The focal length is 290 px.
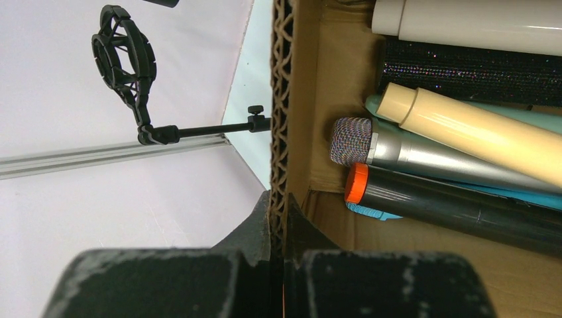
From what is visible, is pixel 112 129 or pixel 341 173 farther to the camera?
pixel 112 129

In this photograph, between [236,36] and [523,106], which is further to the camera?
[236,36]

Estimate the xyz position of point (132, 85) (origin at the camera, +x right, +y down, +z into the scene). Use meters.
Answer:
(-0.161, -0.080, 0.304)

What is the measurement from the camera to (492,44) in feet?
0.64

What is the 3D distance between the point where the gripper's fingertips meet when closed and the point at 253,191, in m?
0.59

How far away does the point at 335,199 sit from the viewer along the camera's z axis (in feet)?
0.91

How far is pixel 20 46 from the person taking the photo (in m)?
0.44

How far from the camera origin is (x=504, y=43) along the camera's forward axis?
0.19 meters

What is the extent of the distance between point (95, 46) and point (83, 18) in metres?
0.25

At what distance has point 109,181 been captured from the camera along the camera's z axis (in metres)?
0.61

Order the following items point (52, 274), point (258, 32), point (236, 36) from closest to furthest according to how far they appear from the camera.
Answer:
point (52, 274) < point (258, 32) < point (236, 36)

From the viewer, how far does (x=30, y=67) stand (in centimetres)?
46.3

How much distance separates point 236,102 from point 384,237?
21.55 inches

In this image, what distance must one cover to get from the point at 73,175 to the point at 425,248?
2.164 feet

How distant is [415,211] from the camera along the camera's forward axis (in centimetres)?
22.5

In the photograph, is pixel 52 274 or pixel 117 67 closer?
pixel 117 67

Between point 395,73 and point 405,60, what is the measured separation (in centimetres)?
1.2

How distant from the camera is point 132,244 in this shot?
528 mm

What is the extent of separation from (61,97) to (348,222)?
0.56 meters

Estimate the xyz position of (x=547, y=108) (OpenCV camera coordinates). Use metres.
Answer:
(0.203, -0.039, 0.217)

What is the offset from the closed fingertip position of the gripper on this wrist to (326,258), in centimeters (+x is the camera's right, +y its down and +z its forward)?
(0.7, -0.7, -11.5)

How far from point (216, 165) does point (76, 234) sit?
344mm

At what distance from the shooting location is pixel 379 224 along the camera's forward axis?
0.838 feet

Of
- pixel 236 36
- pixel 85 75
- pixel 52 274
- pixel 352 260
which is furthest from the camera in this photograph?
pixel 236 36

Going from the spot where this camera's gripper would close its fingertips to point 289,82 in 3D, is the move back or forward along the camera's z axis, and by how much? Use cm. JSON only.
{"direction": "back", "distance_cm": 5.4}

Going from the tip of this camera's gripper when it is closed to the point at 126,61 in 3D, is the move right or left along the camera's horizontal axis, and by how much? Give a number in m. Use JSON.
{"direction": "left", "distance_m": 0.166}

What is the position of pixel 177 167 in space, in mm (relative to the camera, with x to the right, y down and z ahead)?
(-264, 20, 714)
